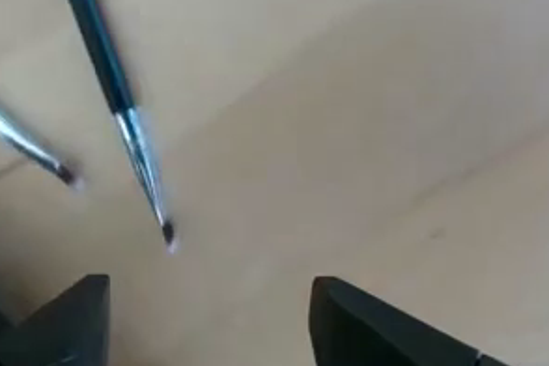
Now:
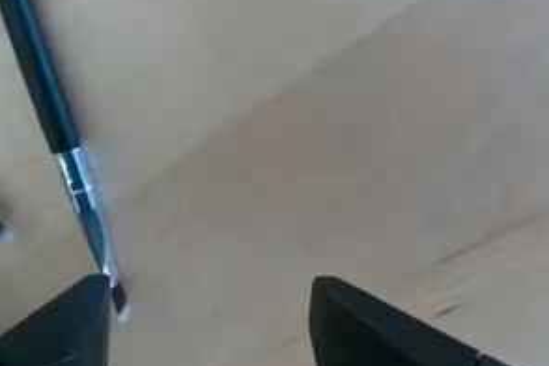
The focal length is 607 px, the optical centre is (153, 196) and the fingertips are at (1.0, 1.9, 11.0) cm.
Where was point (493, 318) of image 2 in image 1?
[478, 238]
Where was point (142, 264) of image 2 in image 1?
[186, 204]
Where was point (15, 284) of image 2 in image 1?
[87, 224]
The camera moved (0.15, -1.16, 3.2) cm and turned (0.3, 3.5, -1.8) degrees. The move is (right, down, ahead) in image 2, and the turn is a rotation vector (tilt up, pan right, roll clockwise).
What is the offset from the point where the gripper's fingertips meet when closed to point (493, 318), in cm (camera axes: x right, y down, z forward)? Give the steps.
Match in image 1: (478, 238)
Lens distortion: small
Without the rotation = (478, 238) rotated by (-0.3, -3.5, 1.8) degrees = (430, 249)
Parallax in y = 249 - 318 = -69 px
Pixels from centre = 249 - 196 = 53 px
Depth = (focal length · move down - pixels from centre · move ahead) / parallax = (607 · (-1.16) - 53 · 3.2) / (-69) = (-704.12 - 169.6) / (-69) = -873.72 / (-69) = 12.7 cm
Right of the camera = (x - centre x) · depth / focal length = (493 - 153) · 12.7 / 607 = 7.1 cm
Down from the camera = (y - centre y) · depth / focal length = (318 - 196) · 12.7 / 607 = 2.6 cm
From the fingertips = (right, down, depth) - fingertips = (7.1, 2.6, 12.7) - (1.0, 1.9, 11.0) = (6.1, 0.7, 1.7) cm
Would closing now pinch that exact spot? no
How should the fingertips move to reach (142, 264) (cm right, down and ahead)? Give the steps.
Match in image 1: (186, 204)
Lens distortion: small
Without the rotation = (186, 204) rotated by (-0.3, -3.5, 1.8) degrees = (149, 208)
Parallax in y = 208 - 264 = -56 px
Pixels from centre = 208 - 196 = 12 px
Depth = (focal length · move down - pixels from centre · move ahead) / parallax = (607 · (-1.16) - 12 · 3.2) / (-56) = (-704.12 - 38.4) / (-56) = -742.52 / (-56) = 13.3 cm
Right of the camera = (x - centre x) · depth / focal length = (142 - 153) · 13.3 / 607 = -0.2 cm
Down from the camera = (y - centre y) · depth / focal length = (264 - 196) · 13.3 / 607 = 1.5 cm
From the fingertips = (right, down, depth) - fingertips = (-0.2, 1.5, 13.3) - (1.0, 1.9, 11.0) = (-1.2, -0.4, 2.3) cm
Would closing now pinch that exact spot? no
